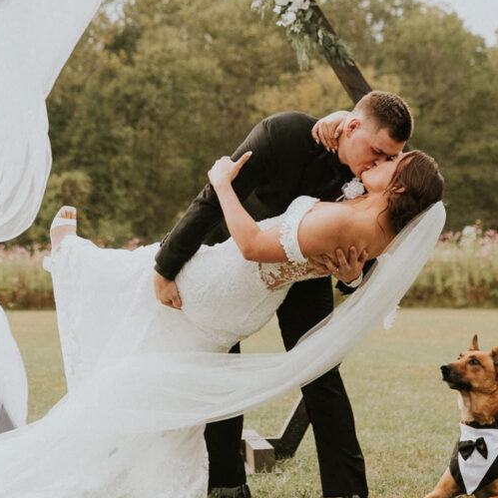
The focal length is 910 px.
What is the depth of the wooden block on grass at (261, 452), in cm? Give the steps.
Edge pixels: (252, 430), (252, 474)
Real span ≈ 23.4 cm
Apparent span = 474 − 430 = 44 px
Distance from the camera = focal length × real span ÷ apparent span = 910 × 23.4 ÷ 44 = 484.0 cm
